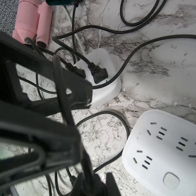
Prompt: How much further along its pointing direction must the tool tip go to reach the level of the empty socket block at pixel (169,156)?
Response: 2.3 inches

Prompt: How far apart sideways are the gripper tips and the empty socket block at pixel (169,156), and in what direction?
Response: 3.7 inches right

